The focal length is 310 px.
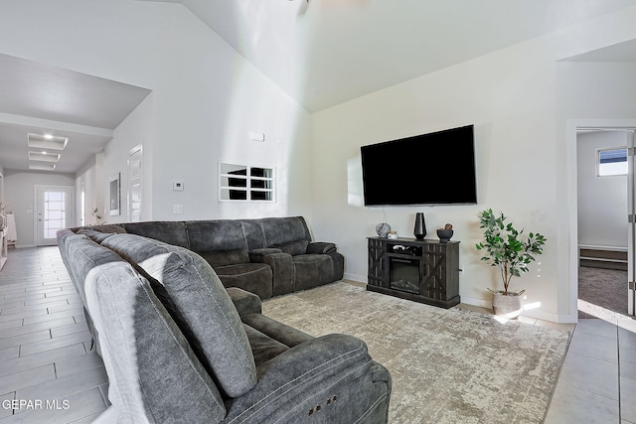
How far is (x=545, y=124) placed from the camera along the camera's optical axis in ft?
10.7

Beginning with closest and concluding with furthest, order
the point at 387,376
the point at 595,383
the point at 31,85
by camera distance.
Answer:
the point at 387,376, the point at 595,383, the point at 31,85

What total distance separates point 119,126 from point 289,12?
12.6 feet

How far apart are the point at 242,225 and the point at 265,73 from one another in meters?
2.56

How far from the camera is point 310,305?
3.79 meters

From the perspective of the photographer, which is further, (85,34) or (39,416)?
(85,34)

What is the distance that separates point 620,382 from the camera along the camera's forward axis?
6.85 ft

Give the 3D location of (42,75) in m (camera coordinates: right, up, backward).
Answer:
(-3.27, 1.61, -3.71)

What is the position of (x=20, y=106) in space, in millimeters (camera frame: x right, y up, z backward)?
(-4436, 1570, -4676)

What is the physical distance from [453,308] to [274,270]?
2223 mm

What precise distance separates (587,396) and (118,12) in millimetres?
5834

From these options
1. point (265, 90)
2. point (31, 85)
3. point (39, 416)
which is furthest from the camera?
point (265, 90)

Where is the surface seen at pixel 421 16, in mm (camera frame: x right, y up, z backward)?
(1095, 2063, -3307)

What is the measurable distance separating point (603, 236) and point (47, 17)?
9.16 meters

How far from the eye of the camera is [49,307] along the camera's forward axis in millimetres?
3674

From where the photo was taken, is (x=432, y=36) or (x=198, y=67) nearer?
(x=432, y=36)

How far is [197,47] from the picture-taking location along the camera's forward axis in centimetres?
453

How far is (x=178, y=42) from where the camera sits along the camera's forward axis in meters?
4.36

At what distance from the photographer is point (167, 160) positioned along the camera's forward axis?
4.25 m

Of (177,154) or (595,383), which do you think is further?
(177,154)

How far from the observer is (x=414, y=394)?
1.94 metres

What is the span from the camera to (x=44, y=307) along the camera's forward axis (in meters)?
3.68

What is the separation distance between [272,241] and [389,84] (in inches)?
115
